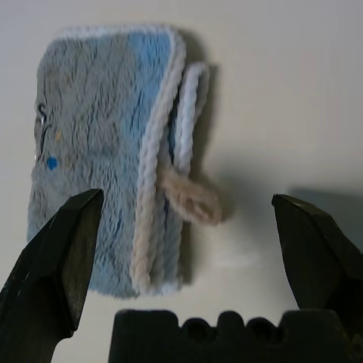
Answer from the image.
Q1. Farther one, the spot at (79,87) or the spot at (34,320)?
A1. The spot at (79,87)

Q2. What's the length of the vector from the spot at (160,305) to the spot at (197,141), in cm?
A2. 9.4 cm

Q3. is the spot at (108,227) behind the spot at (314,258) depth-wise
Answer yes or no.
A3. Yes

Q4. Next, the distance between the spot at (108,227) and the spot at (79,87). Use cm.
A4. 9.2 cm

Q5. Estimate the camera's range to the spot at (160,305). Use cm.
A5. 16.7 cm

